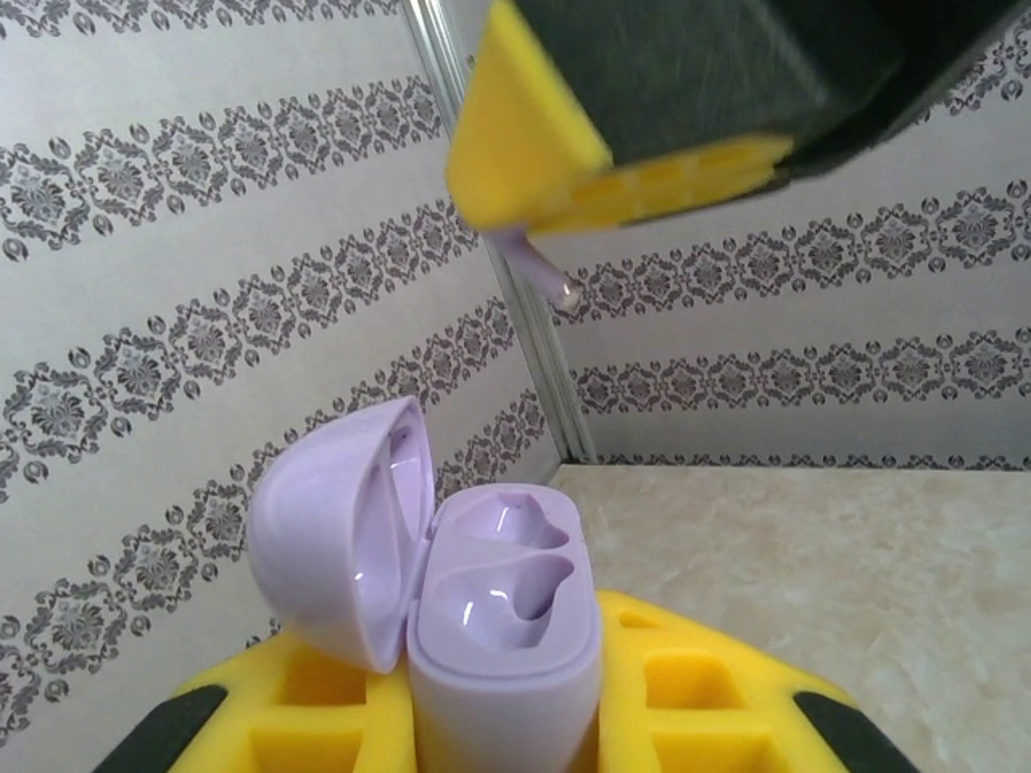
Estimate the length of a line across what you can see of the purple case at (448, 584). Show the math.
True size ~ 4.3 cm
Endpoints: (308, 435), (587, 732)
Size in pixels = sqrt((587 - 308)**2 + (732 - 435)**2) = 407 px
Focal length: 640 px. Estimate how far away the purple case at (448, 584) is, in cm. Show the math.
Depth = focal length * true size / size in pixels = 640 * 4.3 / 407 = 6.8 cm
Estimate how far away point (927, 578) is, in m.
0.48
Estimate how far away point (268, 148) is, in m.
0.56
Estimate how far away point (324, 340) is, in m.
0.60
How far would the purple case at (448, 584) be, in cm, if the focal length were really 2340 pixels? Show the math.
Depth = focal length * true size / size in pixels = 2340 * 4.3 / 407 = 24.7 cm
